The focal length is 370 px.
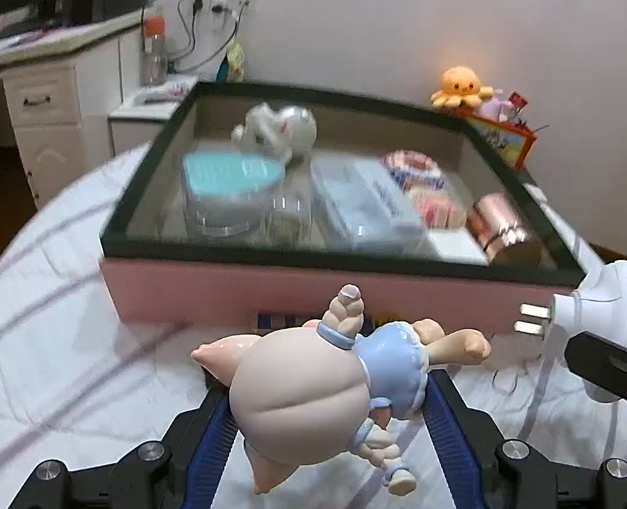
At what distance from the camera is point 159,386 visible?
0.162 meters

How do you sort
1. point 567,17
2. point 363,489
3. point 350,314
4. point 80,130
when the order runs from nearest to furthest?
point 350,314 → point 363,489 → point 80,130 → point 567,17

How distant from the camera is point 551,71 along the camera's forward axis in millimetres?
1114

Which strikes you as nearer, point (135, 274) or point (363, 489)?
point (363, 489)

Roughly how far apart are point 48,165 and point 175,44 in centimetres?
63.4

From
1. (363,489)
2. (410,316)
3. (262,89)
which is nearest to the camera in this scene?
(363,489)

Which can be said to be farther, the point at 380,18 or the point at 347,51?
the point at 347,51

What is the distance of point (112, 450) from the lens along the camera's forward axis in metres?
0.133

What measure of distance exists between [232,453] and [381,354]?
8.8 centimetres

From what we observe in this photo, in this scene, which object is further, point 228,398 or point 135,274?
point 135,274

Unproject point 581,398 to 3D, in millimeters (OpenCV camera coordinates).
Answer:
(178, 93, 186)

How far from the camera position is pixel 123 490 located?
0.186 feet

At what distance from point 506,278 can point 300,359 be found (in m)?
0.144

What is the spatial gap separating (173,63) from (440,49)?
3.237ft

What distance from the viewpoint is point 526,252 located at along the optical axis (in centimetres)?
22.7

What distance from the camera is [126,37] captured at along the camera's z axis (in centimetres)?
95.3

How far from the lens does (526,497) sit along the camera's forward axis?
5.3 cm

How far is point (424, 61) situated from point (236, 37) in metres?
0.679

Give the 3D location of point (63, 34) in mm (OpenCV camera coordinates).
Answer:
(-705, -631, 733)

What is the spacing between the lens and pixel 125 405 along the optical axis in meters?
0.151

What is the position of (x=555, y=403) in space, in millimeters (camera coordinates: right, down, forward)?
(151, 91, 184)

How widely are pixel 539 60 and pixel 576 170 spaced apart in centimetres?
56.7

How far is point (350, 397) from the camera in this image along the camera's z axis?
0.296 feet
